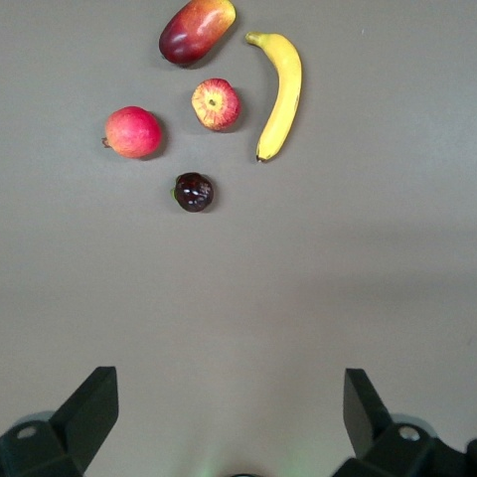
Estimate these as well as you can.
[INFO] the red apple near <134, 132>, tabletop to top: 3 inches
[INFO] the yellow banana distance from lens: 22 inches
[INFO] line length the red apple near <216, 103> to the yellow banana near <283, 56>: 5 inches
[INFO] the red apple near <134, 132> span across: 3 inches
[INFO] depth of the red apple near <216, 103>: 21 inches
